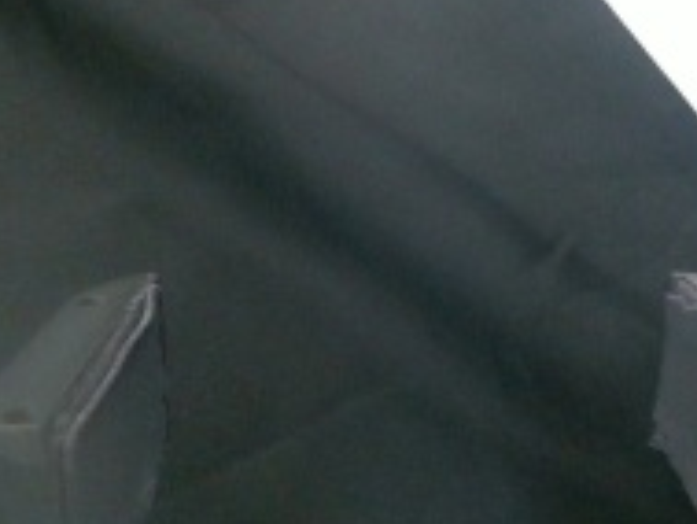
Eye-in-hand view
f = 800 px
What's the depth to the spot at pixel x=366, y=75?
163 mm

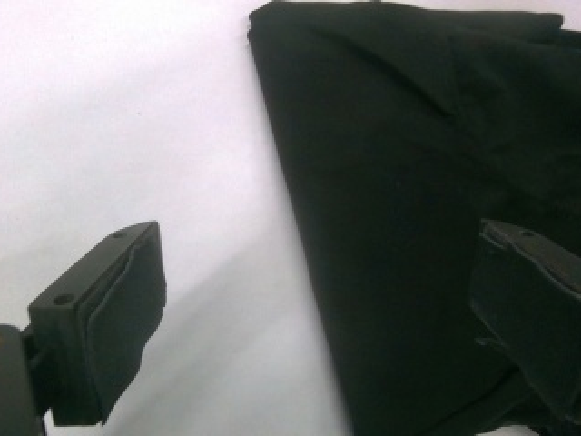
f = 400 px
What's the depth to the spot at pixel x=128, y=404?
119 mm

